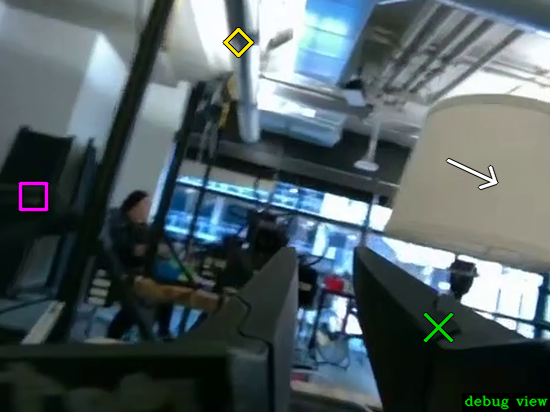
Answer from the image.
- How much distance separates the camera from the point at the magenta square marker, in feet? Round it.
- about 12 ft
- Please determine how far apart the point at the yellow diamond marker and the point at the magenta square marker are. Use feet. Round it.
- about 8 ft
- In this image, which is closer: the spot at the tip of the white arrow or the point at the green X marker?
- the point at the green X marker
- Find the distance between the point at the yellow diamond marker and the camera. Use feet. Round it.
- about 11 ft
